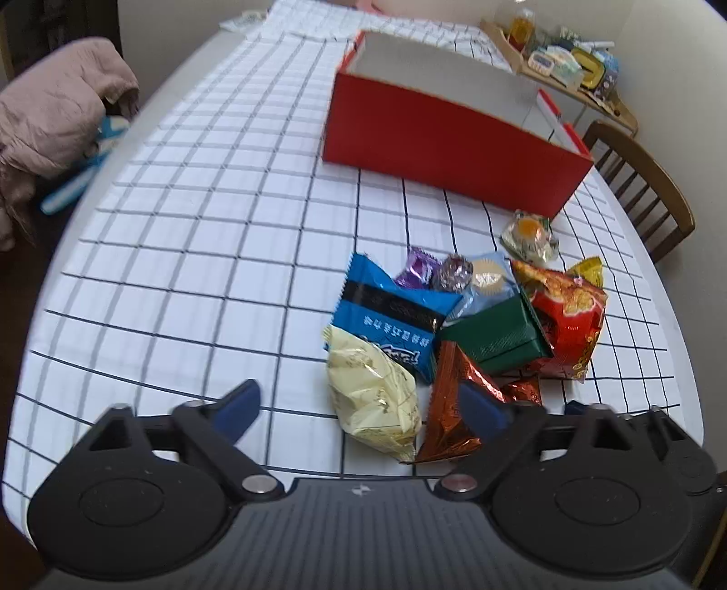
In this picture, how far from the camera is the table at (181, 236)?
Roughly 25.8 cm
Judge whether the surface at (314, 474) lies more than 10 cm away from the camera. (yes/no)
Yes
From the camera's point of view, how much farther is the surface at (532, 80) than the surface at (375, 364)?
Roughly 53.9 cm
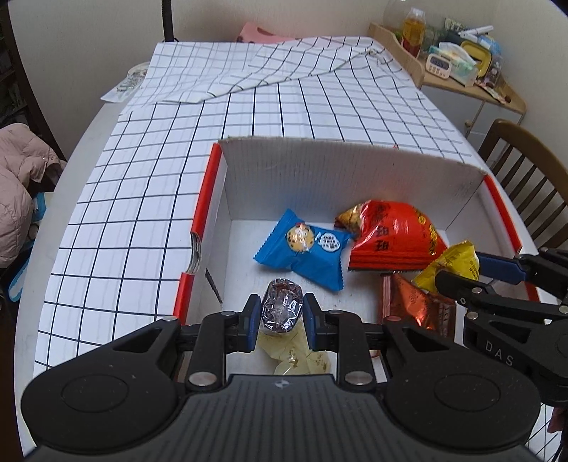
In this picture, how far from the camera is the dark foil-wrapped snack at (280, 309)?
Roughly 14.9 cm
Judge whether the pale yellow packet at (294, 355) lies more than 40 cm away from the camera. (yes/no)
No
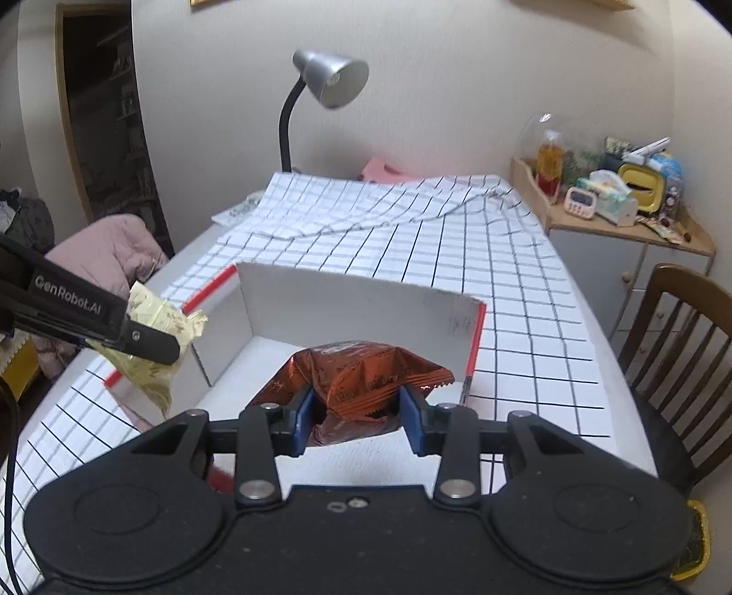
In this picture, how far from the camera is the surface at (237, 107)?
Roughly 88.6 cm
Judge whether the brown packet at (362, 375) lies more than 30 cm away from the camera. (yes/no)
No
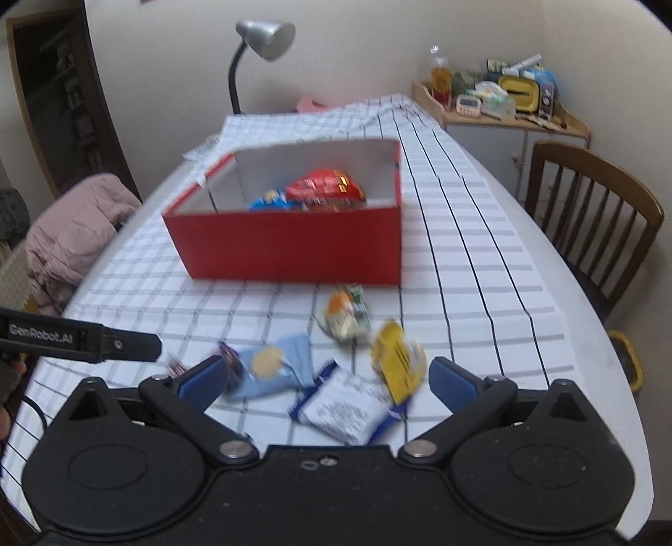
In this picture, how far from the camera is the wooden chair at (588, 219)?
Roughly 68.4 cm
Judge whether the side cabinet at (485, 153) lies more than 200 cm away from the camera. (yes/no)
No
